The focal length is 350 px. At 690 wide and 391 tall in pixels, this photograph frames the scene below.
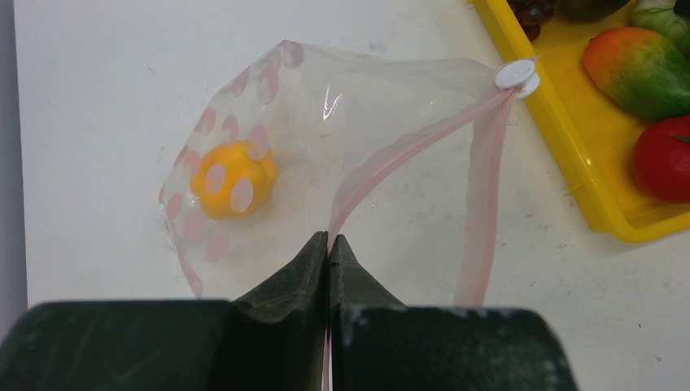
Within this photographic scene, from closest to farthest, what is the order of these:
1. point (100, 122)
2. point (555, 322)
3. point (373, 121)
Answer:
point (555, 322)
point (373, 121)
point (100, 122)

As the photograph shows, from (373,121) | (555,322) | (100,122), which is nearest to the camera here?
(555,322)

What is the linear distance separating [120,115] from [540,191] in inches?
20.25

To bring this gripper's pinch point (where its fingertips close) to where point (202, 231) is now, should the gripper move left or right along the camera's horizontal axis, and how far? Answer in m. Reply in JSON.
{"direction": "left", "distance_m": 0.157}

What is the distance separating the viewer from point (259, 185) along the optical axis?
38.2 centimetres

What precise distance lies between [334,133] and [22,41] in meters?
0.489

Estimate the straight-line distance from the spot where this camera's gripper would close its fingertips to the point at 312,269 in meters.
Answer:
0.048

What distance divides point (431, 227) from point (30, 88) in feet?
1.874

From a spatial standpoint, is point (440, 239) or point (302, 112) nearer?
point (440, 239)

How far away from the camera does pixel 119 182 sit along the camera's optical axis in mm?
433

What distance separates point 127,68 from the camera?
18.48 inches

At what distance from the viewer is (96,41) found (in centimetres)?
48.7

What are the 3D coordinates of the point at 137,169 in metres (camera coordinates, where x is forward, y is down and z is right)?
(0.434, -0.037, -0.255)

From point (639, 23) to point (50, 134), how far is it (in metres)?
0.702

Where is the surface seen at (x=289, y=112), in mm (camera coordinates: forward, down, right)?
(422, -104, -64)

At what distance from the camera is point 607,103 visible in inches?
14.71

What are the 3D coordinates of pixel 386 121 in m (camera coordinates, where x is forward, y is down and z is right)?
(0.406, -0.090, 0.051)

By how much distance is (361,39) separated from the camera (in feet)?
1.420

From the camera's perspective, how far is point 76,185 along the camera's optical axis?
0.441 m

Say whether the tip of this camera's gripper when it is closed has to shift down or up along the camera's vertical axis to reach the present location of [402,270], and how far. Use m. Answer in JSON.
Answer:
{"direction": "down", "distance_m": 0.056}

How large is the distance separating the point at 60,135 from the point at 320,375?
52.8cm

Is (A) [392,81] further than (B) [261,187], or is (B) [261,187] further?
(A) [392,81]

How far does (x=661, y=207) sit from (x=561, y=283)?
120 millimetres

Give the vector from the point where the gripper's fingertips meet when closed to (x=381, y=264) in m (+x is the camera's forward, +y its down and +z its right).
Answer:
(0.221, 0.051, 0.045)

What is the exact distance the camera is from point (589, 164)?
30.5cm

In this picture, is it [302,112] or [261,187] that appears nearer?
[261,187]

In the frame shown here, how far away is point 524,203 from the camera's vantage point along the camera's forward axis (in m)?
0.365
